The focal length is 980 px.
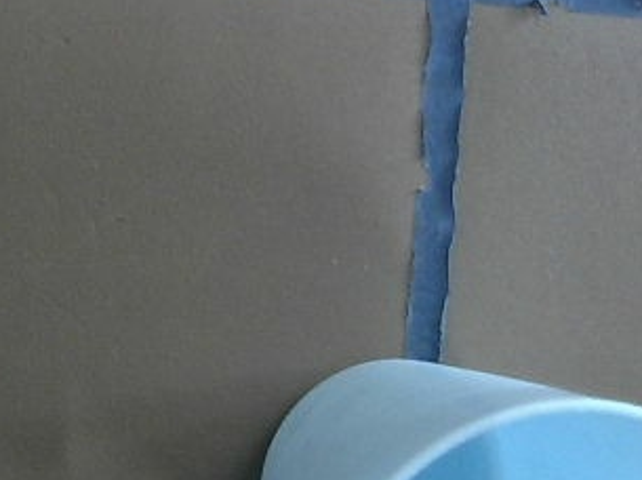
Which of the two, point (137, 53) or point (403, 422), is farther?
point (137, 53)

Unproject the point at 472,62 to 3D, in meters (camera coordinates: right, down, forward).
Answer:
(0.034, -0.040, 0.220)

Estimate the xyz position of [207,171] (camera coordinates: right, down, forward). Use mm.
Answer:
(-24, -15, 207)

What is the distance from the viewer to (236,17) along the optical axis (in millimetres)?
206

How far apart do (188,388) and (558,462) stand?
76mm

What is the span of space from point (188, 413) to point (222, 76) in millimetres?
72

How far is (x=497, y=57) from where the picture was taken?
8.72 inches

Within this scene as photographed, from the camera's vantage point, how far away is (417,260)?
0.220m

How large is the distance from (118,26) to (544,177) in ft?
0.331

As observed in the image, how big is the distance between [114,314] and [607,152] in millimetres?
118

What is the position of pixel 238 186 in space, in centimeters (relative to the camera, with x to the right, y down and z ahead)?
(-1.8, -1.2, 20.9)

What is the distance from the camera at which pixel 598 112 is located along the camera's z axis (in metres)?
0.229

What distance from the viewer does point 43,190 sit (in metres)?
0.198

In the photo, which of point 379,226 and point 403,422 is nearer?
point 403,422

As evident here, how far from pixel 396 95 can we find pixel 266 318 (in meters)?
0.057

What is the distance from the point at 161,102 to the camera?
20.3cm

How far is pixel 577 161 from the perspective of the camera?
228 millimetres

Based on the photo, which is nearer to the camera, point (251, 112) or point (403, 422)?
point (403, 422)

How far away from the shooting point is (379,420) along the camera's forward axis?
16.1 centimetres

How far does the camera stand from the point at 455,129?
220mm

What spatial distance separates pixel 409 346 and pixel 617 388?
0.052 m
